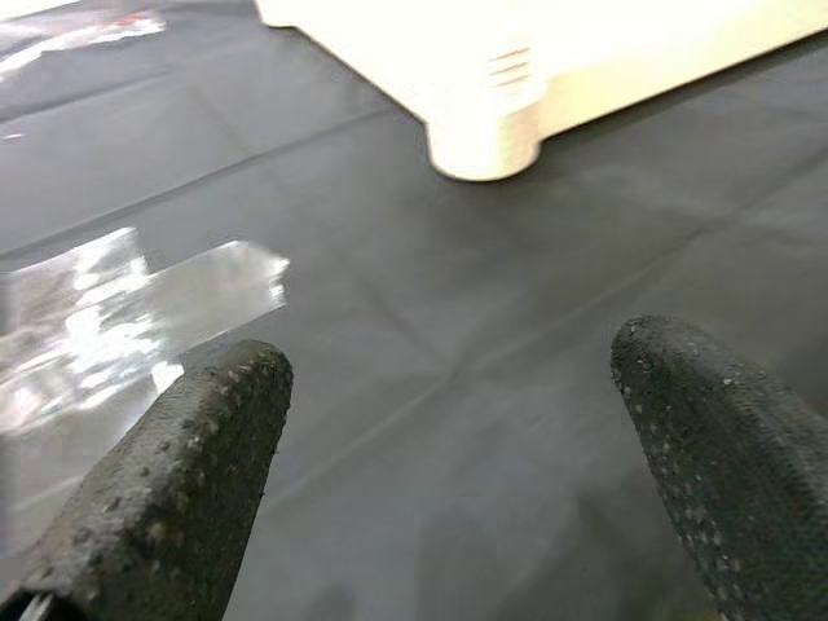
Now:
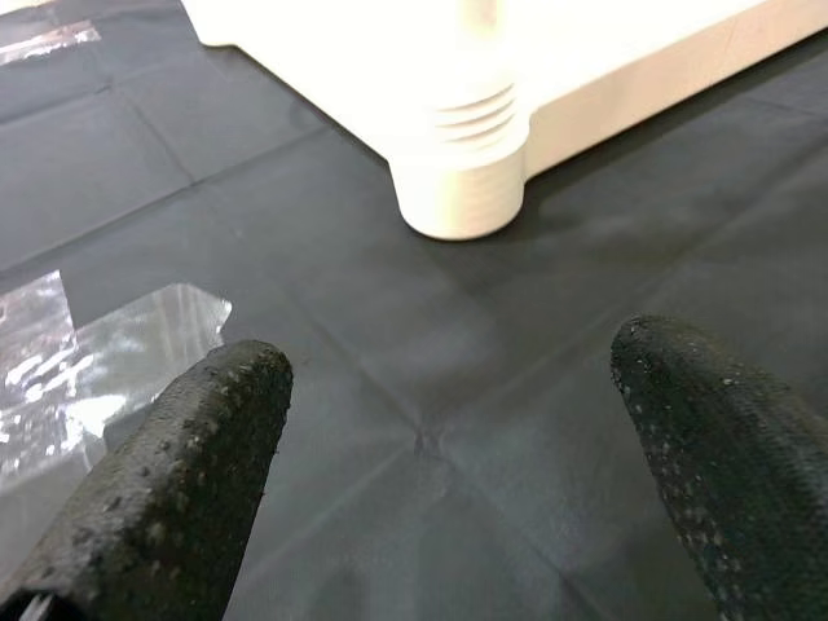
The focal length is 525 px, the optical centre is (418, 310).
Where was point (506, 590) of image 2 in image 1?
[529, 503]
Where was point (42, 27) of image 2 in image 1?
[105, 15]
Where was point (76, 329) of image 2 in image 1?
[146, 276]
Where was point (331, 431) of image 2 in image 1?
[375, 368]
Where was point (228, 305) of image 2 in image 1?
[284, 260]
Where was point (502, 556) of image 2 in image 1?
[527, 476]
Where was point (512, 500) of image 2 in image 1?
[538, 430]
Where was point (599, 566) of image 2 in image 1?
[615, 487]
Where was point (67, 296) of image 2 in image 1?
[137, 249]
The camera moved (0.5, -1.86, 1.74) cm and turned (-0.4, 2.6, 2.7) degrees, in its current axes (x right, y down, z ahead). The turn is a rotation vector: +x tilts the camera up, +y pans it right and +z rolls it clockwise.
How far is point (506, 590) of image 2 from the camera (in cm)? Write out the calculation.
Match in image 1: (529, 503)
Lens distortion: small
Corrected for the turn = (529, 503) rotated by (0.4, -2.6, -2.7) degrees = (513, 492)
Shift in y = 492 - 590 = -98 px
Pixels from centre = 492 - 310 = 182 px
Depth = (focal length * move down - pixels from centre * move ahead) / shift = (525 * (-1.86) - 182 * 1.74) / (-98) = (-976.5 - 316.68) / (-98) = -1293.18 / (-98) = 13.2 cm
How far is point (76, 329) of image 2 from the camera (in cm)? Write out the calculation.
Match in image 1: (146, 276)
Lens distortion: small
Corrected for the turn = (146, 276) rotated by (0.4, -2.6, -2.7) degrees = (113, 285)
Shift in y = 285 - 329 = -44 px
Pixels from centre = 285 - 310 = -25 px
Depth = (focal length * move down - pixels from centre * move ahead) / shift = (525 * (-1.86) - (-25) * 1.74) / (-44) = (-976.5 - (-43.5)) / (-44) = -933 / (-44) = 21.2 cm
